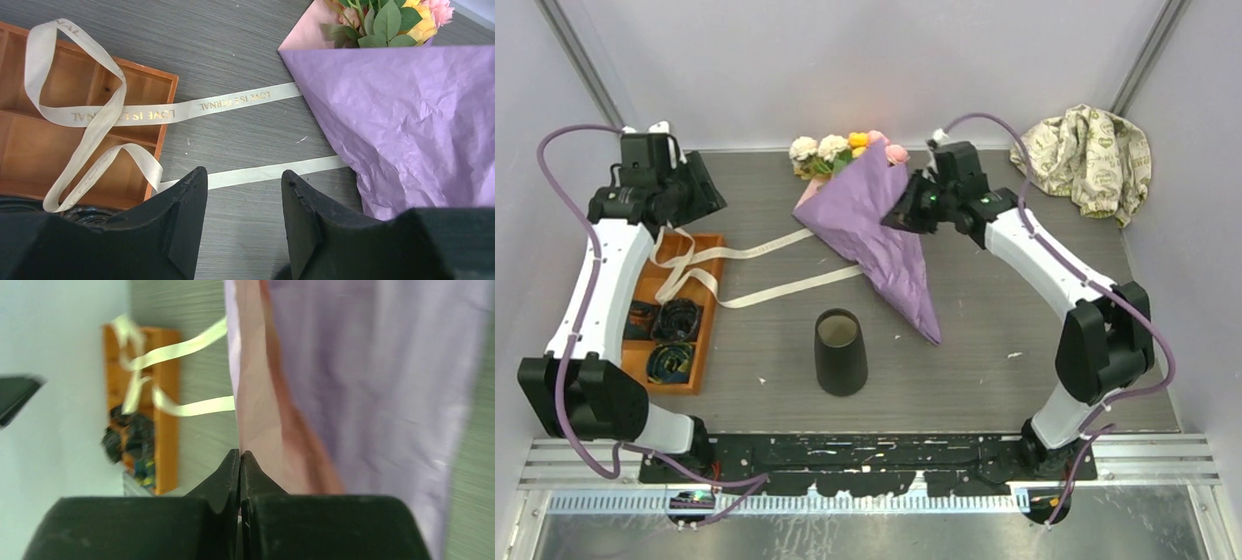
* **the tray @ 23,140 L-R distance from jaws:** left by 267 mm
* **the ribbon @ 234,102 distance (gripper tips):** 246 mm
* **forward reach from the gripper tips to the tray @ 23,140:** 112 mm
